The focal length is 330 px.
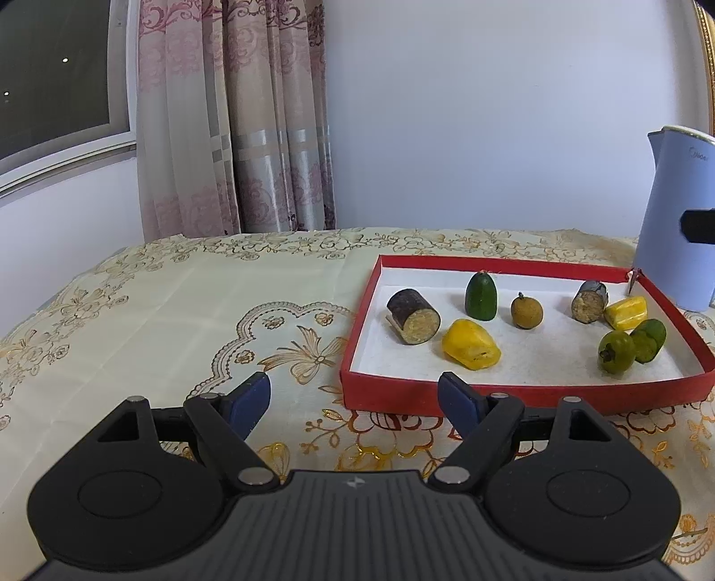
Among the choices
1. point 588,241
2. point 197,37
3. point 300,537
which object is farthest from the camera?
point 197,37

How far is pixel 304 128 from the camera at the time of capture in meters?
0.937

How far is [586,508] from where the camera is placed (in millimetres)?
41

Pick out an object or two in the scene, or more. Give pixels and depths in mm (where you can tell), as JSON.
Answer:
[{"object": "yellow chunk", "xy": [625, 313], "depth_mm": 244}, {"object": "red tray", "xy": [527, 397]}, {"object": "green fruit", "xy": [480, 296], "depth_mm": 277}]

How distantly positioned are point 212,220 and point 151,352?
21.42 inches

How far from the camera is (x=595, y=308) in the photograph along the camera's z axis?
25.8 cm

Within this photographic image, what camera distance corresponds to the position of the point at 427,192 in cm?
108.5

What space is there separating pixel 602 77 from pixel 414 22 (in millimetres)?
618

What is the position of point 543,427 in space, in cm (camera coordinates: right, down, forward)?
(5.5, 3.8, 8.1)

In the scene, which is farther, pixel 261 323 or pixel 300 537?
pixel 261 323

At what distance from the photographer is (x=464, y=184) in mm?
1012

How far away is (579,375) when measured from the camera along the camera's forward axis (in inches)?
8.38

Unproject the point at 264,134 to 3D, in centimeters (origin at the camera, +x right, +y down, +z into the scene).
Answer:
(-22.8, -40.7, 74.5)

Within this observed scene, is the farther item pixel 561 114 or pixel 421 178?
pixel 421 178

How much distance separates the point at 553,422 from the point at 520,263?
28.1 cm

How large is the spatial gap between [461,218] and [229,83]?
826mm

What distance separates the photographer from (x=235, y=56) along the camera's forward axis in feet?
2.033

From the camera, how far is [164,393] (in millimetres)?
223
